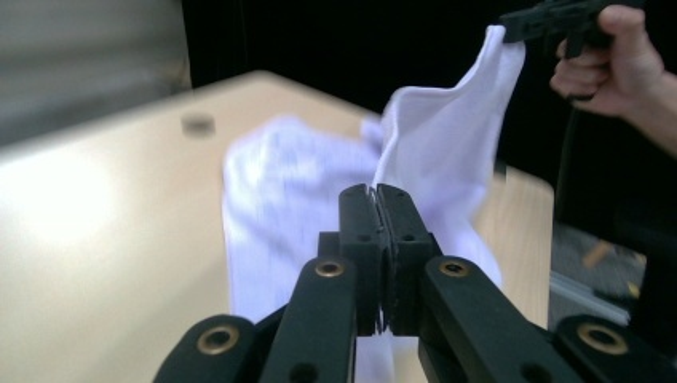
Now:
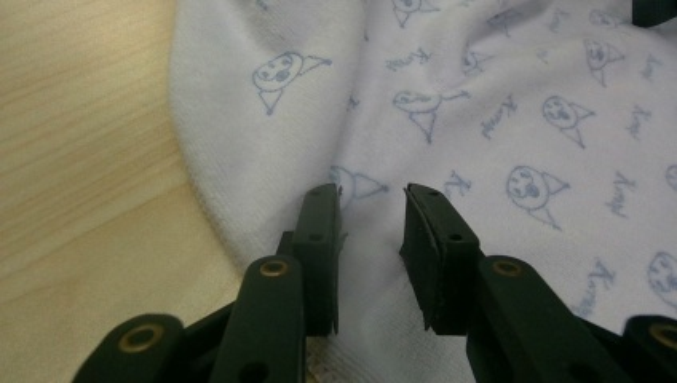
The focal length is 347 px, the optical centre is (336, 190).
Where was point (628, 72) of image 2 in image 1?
hidden
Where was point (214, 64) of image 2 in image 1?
[165, 302]
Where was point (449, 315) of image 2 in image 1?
on the gripper
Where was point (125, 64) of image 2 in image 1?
[119, 310]
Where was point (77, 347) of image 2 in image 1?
out of view
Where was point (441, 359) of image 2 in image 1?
out of view
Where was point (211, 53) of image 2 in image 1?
[163, 297]
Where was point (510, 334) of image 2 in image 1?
on the gripper
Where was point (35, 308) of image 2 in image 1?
out of view
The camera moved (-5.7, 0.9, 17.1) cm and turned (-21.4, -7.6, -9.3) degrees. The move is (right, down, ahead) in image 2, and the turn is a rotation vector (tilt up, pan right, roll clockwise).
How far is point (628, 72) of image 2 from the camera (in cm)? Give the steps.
Match in image 1: hidden, so can't triangulate
Estimated depth: about 19.5 cm
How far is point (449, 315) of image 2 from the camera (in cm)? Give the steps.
Match in image 1: it moves with the camera, so can't triangulate
Estimated depth: about 7.4 cm
